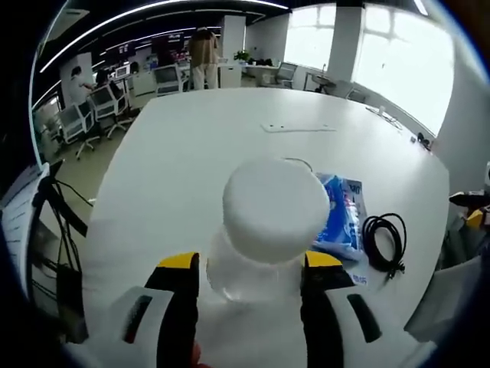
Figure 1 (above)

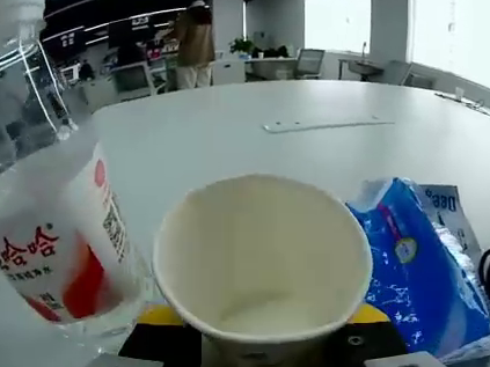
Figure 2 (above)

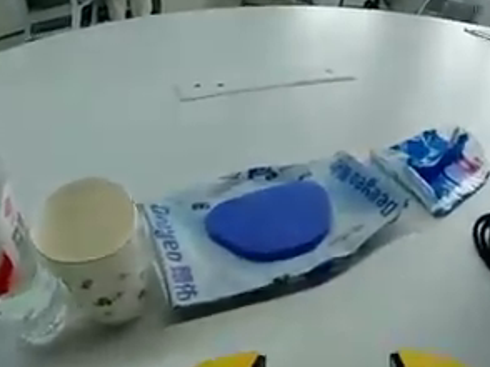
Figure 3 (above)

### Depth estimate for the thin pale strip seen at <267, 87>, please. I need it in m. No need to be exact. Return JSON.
{"value_m": 0.51}

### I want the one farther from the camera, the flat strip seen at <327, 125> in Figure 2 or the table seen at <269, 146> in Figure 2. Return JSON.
{"value": "flat strip"}

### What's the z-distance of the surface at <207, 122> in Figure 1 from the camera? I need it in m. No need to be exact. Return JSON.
{"value_m": 0.46}

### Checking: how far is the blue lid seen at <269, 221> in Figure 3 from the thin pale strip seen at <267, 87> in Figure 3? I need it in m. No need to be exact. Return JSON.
{"value_m": 0.28}

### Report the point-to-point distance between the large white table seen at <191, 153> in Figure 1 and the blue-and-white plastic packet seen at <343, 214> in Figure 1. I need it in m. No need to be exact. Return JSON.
{"value_m": 0.32}

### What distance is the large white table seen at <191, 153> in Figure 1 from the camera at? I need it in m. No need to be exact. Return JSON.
{"value_m": 0.34}

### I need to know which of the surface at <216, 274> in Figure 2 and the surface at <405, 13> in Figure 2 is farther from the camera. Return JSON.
{"value": "surface at <405, 13> in Figure 2"}

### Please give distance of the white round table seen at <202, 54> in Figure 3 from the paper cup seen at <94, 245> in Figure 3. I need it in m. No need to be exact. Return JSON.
{"value_m": 0.52}

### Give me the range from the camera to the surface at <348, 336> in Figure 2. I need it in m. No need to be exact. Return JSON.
{"value_m": 0.07}

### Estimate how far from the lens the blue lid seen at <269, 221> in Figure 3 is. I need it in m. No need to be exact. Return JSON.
{"value_m": 0.28}

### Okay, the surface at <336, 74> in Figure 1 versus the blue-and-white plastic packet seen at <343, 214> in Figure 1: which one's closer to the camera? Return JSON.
{"value": "blue-and-white plastic packet seen at <343, 214> in Figure 1"}

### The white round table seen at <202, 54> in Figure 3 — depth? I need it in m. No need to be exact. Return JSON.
{"value_m": 0.63}

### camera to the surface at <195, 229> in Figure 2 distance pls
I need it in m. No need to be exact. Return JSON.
{"value_m": 0.09}

